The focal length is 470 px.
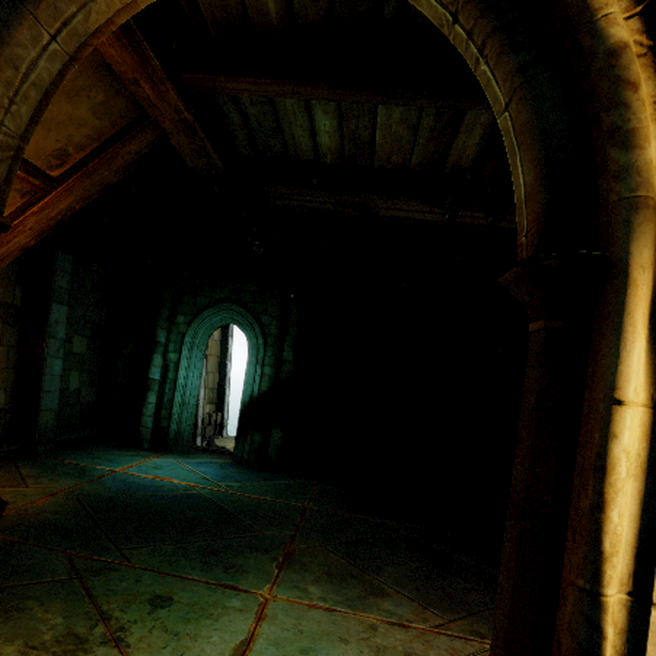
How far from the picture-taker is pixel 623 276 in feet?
3.91

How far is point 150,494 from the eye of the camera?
854cm

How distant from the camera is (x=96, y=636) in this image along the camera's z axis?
4.08 meters

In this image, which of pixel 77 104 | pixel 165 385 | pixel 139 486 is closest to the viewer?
pixel 77 104

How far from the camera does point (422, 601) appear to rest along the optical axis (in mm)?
5994

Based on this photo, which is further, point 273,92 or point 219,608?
point 219,608

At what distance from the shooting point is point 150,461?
440 inches

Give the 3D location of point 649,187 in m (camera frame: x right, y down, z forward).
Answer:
(0.77, -0.34, 1.20)

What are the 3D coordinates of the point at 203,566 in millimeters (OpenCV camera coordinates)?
(-1670, 3172, 5912)

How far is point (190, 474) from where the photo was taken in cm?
1053

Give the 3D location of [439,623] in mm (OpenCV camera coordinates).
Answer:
(1321, 3559, 5490)

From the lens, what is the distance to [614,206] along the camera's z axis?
4.06 ft

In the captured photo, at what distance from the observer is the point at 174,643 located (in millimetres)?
4178

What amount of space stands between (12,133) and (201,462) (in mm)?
11267

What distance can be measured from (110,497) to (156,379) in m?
5.04

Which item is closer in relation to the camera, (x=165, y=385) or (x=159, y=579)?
(x=159, y=579)

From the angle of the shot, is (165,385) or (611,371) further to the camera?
(165,385)

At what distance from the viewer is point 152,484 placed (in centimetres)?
922

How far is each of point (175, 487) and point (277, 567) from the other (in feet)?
12.8

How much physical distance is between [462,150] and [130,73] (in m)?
2.98

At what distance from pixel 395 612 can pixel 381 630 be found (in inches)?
20.6

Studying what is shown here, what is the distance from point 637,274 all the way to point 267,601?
5.51 metres

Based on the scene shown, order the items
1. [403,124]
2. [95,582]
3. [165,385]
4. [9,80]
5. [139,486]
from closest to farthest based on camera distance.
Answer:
[9,80] < [403,124] < [95,582] < [139,486] < [165,385]
